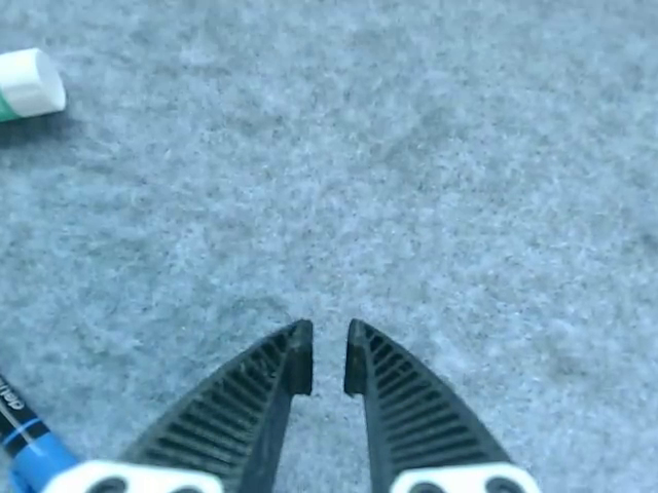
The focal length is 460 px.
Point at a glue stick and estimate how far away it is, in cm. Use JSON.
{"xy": [25, 84], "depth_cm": 14.2}
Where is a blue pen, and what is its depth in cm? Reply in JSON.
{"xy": [25, 452], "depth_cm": 12.5}
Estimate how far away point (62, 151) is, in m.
0.15
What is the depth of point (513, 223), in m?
0.16
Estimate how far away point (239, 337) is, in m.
0.14
